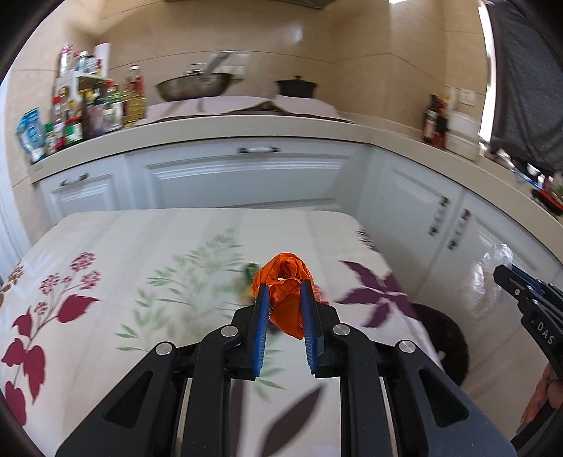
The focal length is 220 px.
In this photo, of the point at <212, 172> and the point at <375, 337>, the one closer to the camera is the point at <375, 337>.
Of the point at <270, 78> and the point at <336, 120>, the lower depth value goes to the point at <336, 120>.
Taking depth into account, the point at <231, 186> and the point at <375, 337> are 0.55 m apart.
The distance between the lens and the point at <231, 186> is 0.62 m.
